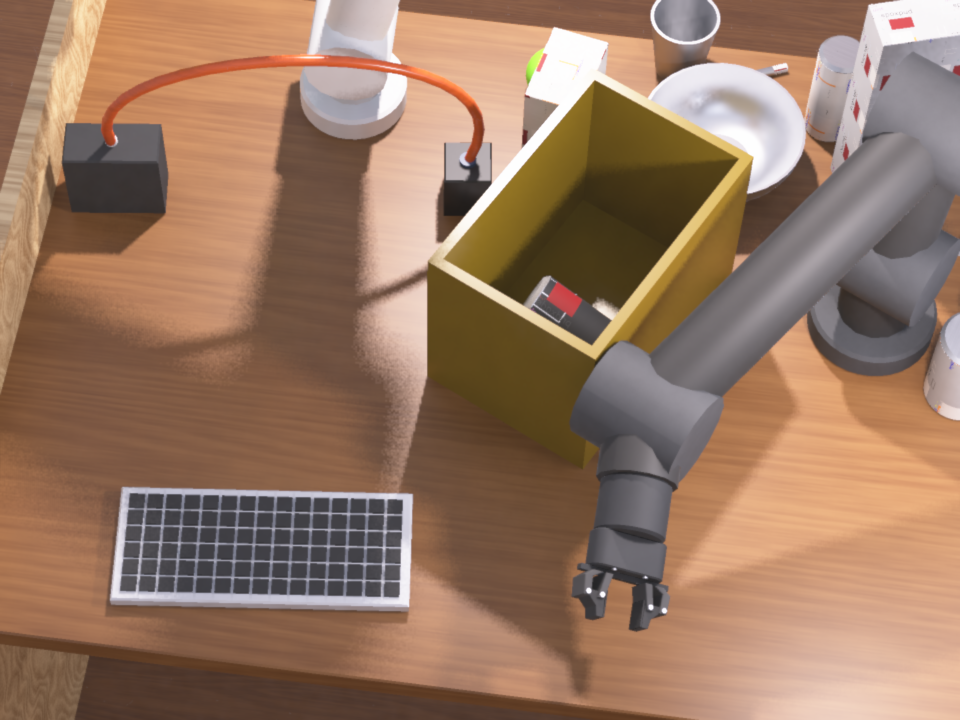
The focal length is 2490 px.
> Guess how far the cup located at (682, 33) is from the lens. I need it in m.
2.89 m.
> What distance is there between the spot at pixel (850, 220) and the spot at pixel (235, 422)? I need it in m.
0.68 m.
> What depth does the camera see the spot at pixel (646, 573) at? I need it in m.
2.39 m.
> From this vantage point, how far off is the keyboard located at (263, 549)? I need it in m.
2.53 m.
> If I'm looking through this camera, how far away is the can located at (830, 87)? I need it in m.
2.76 m.
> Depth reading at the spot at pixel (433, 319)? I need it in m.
2.56 m.
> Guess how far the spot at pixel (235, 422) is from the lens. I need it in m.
2.63 m.
